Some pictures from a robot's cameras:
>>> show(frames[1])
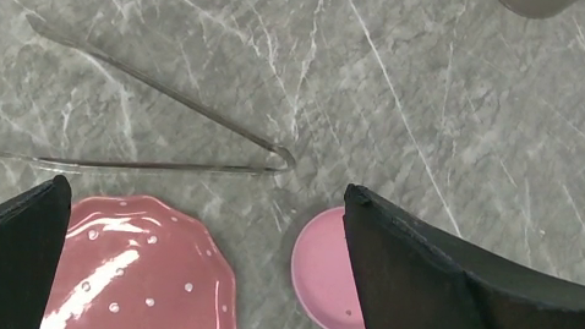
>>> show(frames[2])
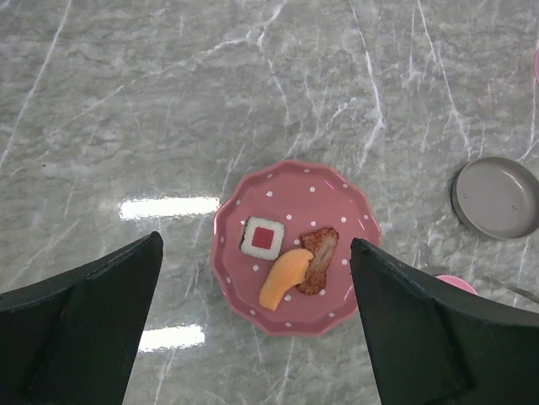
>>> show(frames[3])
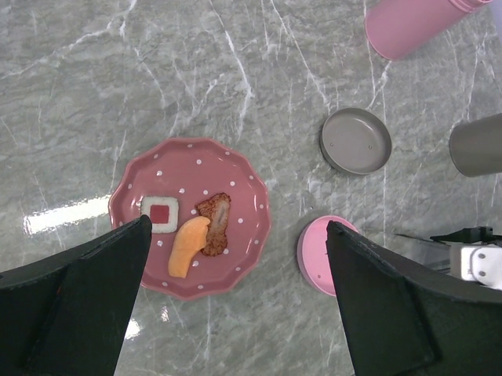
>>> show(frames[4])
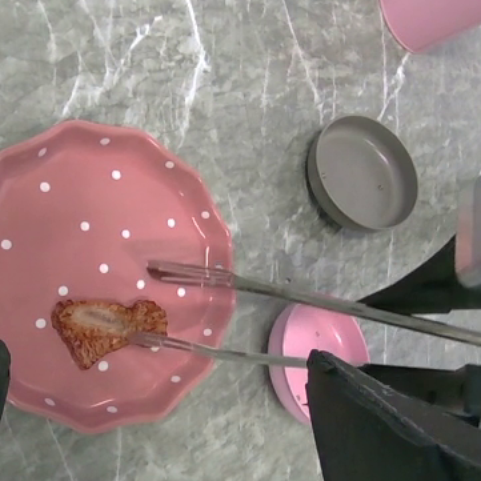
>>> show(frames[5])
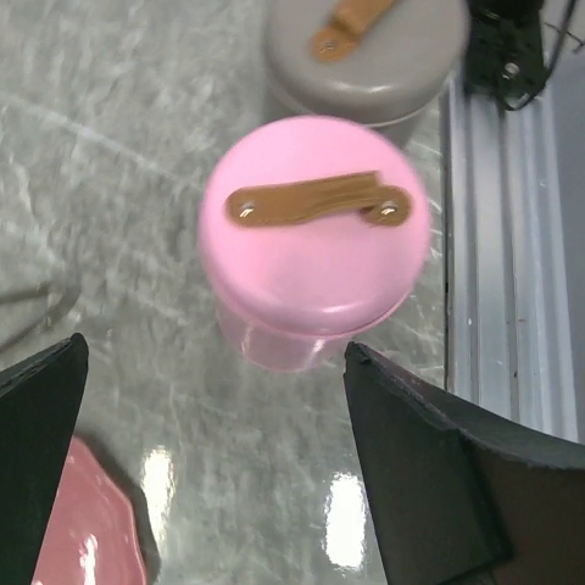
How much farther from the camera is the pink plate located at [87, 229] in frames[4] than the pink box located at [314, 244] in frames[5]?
0.132 meters
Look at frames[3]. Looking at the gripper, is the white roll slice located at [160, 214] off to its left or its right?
left
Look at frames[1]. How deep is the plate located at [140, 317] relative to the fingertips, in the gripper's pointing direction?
~0.054 meters
